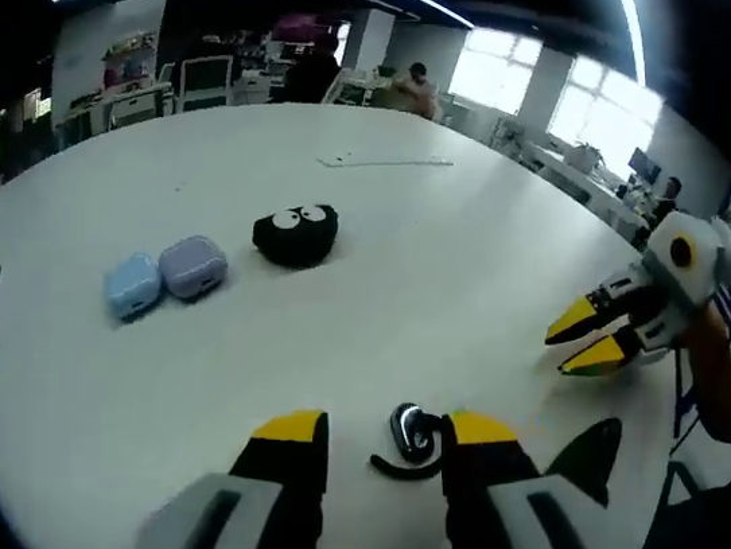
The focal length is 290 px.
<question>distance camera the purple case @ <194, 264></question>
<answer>Somewhere near 6.8 inches.</answer>
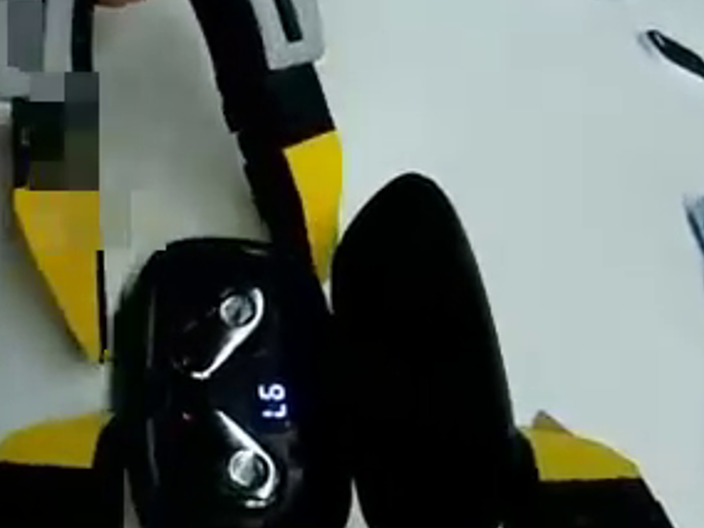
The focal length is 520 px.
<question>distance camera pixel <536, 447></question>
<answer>Somewhere near 3.9 inches.</answer>
